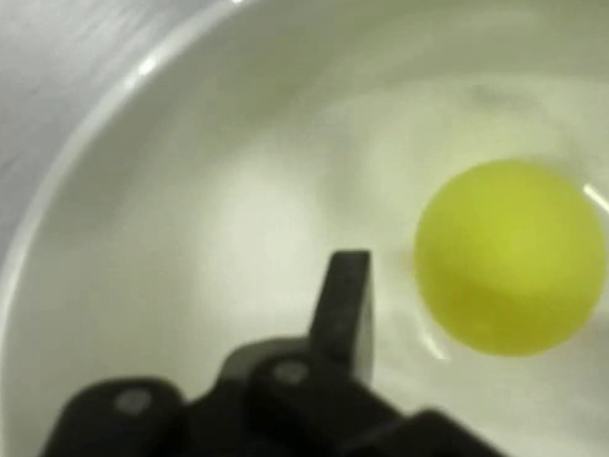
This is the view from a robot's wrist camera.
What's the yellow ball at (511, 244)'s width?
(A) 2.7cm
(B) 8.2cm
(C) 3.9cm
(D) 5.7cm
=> (C)
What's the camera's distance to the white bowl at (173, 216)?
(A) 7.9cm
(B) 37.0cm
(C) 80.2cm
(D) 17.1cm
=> (D)
